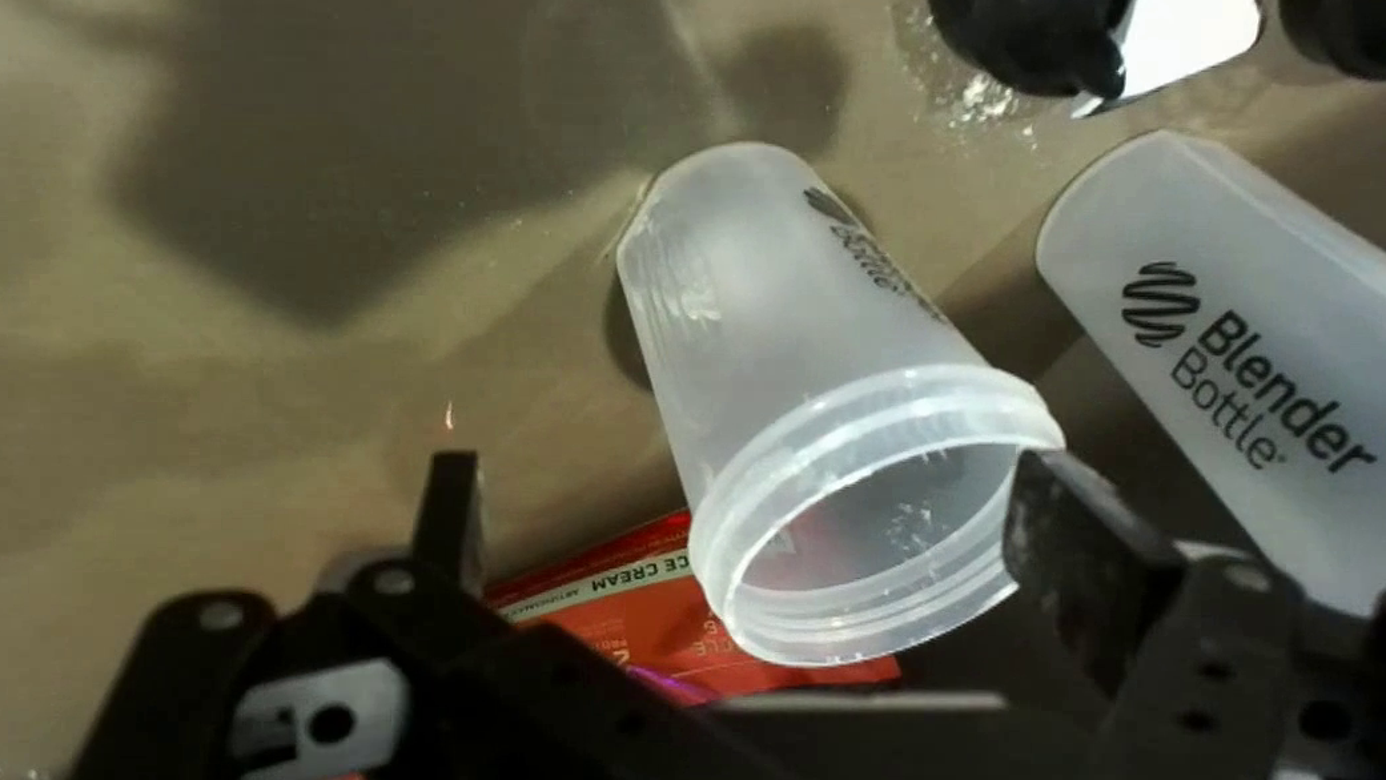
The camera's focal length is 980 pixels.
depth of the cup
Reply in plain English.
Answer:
I'd say 24.6 centimetres.
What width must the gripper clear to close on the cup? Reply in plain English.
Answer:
It's about 7.7 centimetres across.
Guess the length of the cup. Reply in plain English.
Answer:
Estimated 14.7 centimetres.
